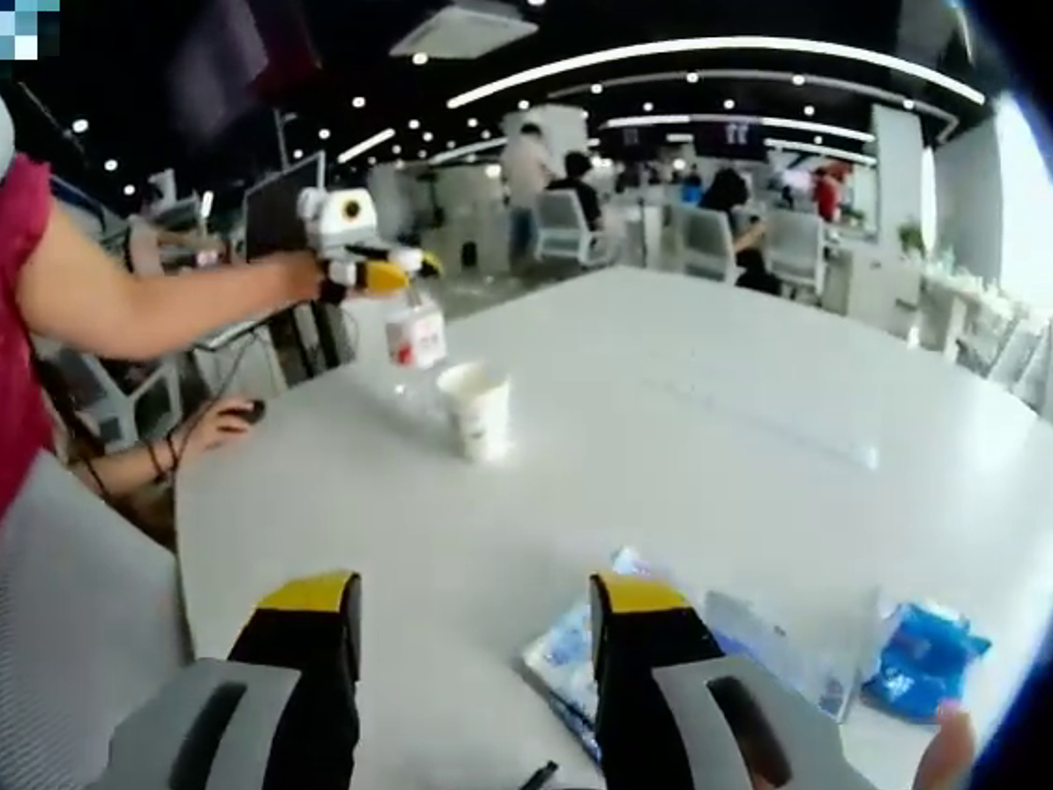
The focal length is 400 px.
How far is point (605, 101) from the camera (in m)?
3.653
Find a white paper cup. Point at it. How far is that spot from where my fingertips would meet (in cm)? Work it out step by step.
Where the fingertips would meet: pixel (503, 565), depth ≈ 12.8 cm
White paper cup: pixel (473, 391), depth ≈ 39.3 cm
Forward = object depth - fingertip depth = 39.3 - 12.8 = 26.5 cm
Right of the fingertips ≈ -0.9 cm
Down from the fingertips ≈ -6.7 cm
Straight-line distance = √(forward² + right² + down²) = √(26.5² + (-0.9)² + (-6.7)²) = 27.3 cm
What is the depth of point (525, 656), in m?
0.198
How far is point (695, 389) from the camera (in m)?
0.450
